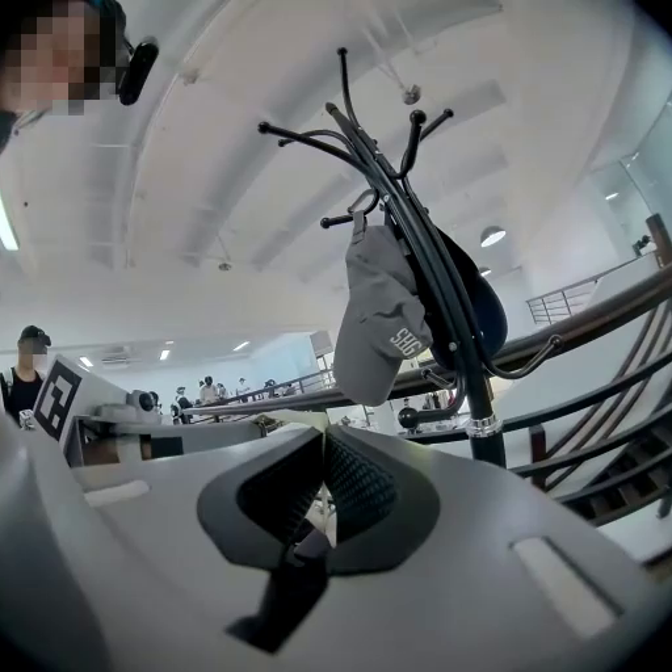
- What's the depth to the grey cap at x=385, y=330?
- approx. 9.4 inches
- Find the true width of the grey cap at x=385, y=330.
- approx. 3.8 inches
